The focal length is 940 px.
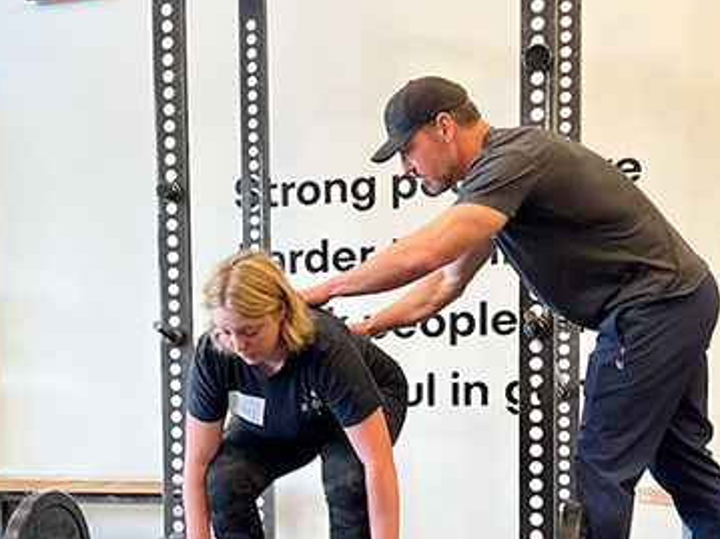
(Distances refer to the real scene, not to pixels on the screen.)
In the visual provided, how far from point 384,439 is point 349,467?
19 cm

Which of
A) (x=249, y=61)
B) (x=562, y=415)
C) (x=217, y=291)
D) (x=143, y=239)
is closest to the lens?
(x=217, y=291)

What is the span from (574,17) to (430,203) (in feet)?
3.43

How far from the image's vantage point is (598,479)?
2.06 meters

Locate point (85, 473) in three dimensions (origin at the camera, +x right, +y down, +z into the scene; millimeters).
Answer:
(-1195, 891, 4086)

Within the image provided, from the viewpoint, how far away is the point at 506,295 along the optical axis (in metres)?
3.66

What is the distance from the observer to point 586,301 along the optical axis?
85.7 inches

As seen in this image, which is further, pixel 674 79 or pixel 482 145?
pixel 674 79

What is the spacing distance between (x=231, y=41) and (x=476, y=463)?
2.01 meters

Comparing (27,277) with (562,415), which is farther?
(27,277)

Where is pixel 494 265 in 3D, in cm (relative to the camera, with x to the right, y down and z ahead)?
(52, -1, 365)

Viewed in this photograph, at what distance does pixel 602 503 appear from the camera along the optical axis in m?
2.05

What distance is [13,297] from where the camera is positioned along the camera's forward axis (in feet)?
13.8

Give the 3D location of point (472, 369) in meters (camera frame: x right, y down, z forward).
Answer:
(0.44, 0.39, 3.67)

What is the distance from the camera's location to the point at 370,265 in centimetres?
201

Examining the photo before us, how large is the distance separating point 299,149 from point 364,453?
6.77 ft

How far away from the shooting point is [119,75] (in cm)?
414

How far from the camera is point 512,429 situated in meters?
3.64

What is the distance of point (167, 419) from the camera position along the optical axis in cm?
280

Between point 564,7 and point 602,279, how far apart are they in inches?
45.8

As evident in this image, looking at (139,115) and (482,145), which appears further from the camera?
(139,115)

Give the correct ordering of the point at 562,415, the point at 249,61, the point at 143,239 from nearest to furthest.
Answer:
1. the point at 562,415
2. the point at 249,61
3. the point at 143,239

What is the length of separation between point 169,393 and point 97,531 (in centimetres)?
162
